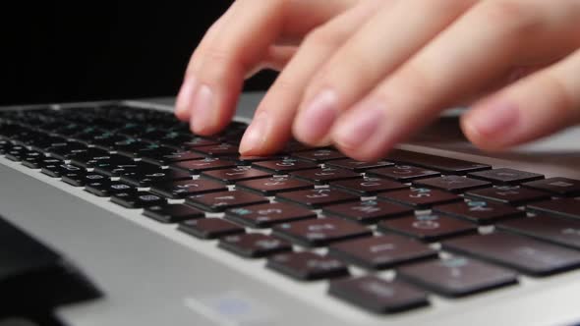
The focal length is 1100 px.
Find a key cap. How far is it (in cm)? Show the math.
Pixel: (456, 276)
Edge pixels: (397, 274), (516, 279)
Size in pixels = √((516 - 397)² + (279 - 274)²) = 119 px
Physical size ≈ 1.8 cm
Distance from the camera = focal length · physical size / size in pixels = 1100 · 1.8 / 119 = 16.6 cm
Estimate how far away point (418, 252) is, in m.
0.176
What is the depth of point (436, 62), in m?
0.223
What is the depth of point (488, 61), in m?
0.225
